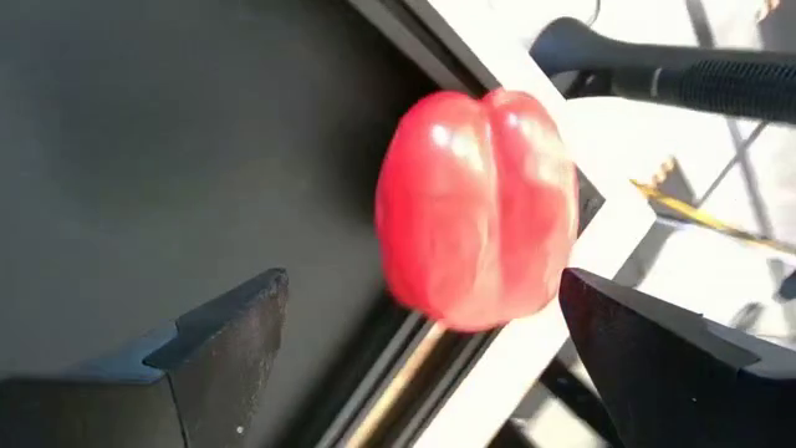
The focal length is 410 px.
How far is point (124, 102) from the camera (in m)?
0.15
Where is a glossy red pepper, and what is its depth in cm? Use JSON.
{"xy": [476, 191], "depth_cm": 15.8}
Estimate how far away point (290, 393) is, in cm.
24.4
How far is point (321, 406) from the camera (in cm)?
25.9
